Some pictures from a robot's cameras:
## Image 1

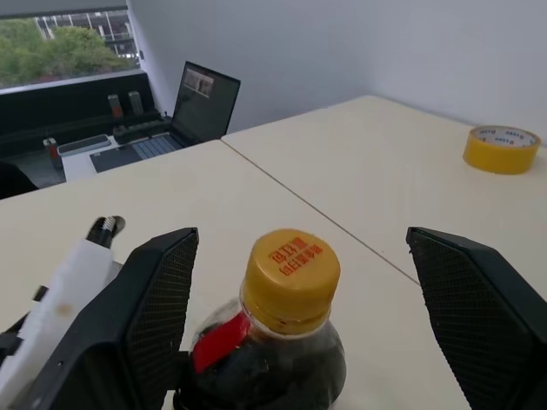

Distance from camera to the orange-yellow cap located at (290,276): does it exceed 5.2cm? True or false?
True.
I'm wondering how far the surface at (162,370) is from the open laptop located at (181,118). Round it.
Around 96cm.
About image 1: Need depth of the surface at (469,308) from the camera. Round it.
Around 7cm.
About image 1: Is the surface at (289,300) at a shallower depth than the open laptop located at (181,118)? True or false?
True.
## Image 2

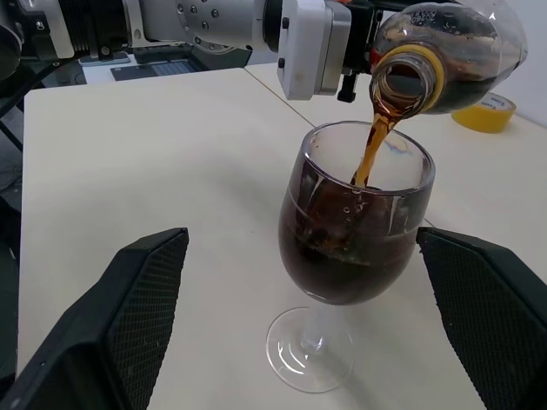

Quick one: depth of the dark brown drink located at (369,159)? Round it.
Around 16cm.
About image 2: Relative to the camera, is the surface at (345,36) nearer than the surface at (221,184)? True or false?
True.
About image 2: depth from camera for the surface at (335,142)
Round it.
Around 17cm.
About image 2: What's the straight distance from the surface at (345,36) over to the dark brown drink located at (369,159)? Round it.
Around 6cm.
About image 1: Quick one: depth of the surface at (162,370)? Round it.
Around 7cm.
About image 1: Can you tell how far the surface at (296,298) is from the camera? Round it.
Around 10cm.
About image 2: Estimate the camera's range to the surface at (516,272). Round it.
Around 7cm.
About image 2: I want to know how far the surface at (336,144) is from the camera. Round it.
Around 17cm.
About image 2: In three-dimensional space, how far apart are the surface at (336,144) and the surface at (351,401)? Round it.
Around 18cm.
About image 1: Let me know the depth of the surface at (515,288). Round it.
Around 7cm.
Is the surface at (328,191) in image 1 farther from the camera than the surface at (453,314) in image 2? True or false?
True.
